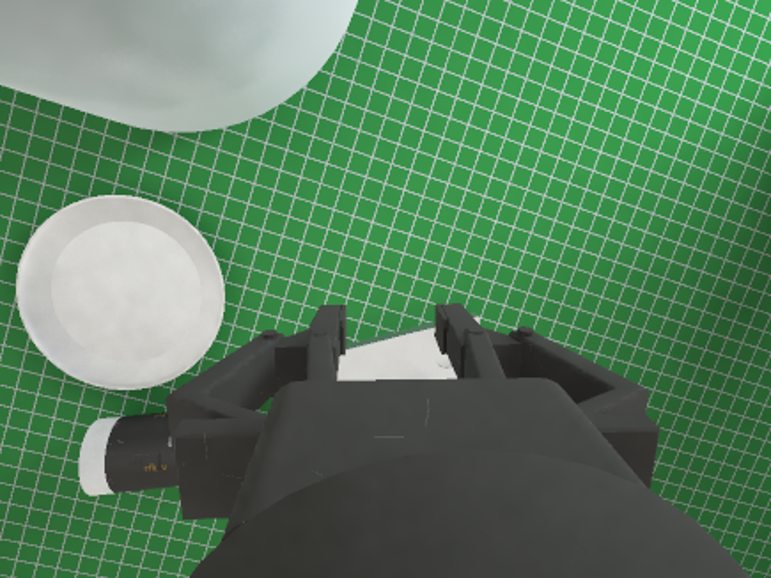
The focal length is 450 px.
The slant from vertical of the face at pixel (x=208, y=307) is 68°.
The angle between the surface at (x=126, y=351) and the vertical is 90°.
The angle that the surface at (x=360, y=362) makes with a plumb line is 90°.
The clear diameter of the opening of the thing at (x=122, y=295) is 127 mm.
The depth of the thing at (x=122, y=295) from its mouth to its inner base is 7 mm.
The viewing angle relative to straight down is 14°.
